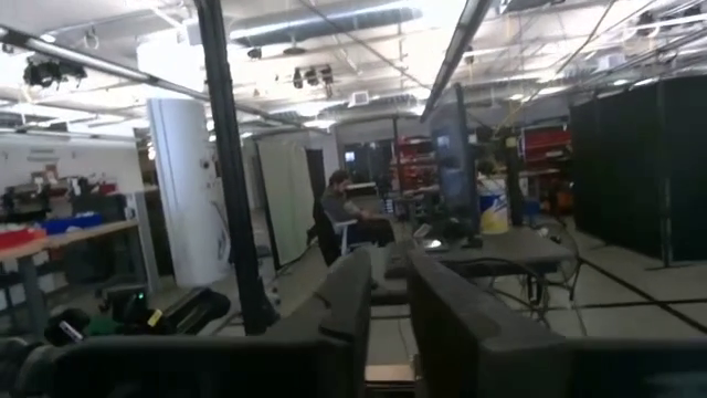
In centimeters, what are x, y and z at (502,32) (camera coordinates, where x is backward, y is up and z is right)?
(-432.8, 205.5, 179.7)

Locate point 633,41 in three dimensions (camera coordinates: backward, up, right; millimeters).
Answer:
(-4325, 1952, 3397)

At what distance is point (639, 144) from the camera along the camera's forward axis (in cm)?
376.0

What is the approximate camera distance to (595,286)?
3.274m

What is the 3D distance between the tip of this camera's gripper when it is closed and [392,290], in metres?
1.162

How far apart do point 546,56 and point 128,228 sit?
5.614 m

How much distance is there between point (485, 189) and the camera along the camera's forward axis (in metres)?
1.502

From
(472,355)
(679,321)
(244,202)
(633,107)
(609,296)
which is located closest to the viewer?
(472,355)

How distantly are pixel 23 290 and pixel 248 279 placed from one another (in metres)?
3.659

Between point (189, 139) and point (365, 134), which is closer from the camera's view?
point (189, 139)

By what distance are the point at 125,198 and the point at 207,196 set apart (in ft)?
3.045

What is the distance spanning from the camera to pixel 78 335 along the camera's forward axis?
74.9cm

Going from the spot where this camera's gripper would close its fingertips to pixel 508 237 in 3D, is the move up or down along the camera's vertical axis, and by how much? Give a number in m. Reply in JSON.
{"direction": "down", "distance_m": 0.118}

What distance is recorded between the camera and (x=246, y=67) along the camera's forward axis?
170.77 inches

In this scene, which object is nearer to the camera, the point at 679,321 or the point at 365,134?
the point at 679,321

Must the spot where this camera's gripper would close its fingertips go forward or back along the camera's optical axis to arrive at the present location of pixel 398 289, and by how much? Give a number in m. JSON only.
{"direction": "forward", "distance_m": 1.127}

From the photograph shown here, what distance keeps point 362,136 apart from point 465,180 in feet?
12.396

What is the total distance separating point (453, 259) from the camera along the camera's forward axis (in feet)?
3.952

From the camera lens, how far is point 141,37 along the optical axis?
3.449 m

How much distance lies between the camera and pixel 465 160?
1371mm

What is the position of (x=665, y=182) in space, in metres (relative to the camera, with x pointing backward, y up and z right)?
(-3.521, 0.192, 3.084)

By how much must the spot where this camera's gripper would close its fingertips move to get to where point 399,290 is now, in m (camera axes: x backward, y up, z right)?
(-1.116, -0.280, 0.144)

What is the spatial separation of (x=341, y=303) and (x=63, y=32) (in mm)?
4336

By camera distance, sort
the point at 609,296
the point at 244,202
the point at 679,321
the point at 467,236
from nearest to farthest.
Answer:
the point at 244,202
the point at 467,236
the point at 679,321
the point at 609,296

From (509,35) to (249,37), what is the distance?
3048mm

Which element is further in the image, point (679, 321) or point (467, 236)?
point (679, 321)

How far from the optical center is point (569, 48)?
445.8 cm
